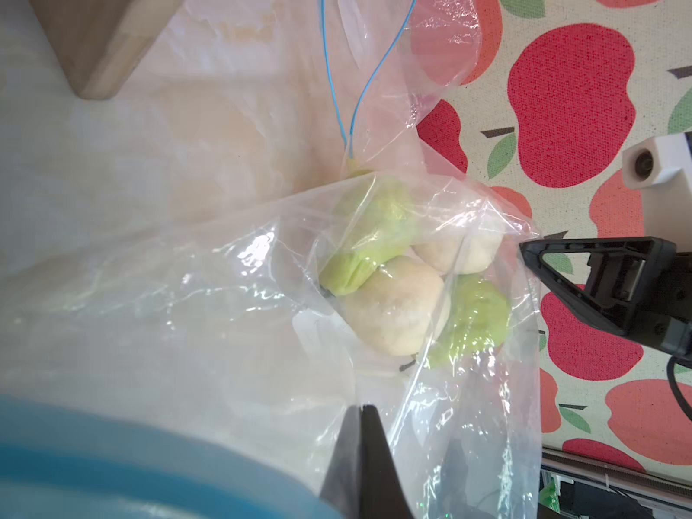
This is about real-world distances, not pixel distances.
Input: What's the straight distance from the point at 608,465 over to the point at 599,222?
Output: 48.9 cm
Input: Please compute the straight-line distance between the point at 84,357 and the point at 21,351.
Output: 1.9 cm
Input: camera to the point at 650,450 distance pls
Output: 49.8 cm
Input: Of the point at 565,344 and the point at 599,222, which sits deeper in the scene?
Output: The point at 565,344
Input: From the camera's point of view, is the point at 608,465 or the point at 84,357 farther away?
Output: The point at 608,465
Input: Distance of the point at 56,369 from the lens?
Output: 12.8 cm
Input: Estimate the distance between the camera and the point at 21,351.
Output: 12.1 cm
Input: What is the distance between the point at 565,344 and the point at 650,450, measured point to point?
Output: 23.9 cm
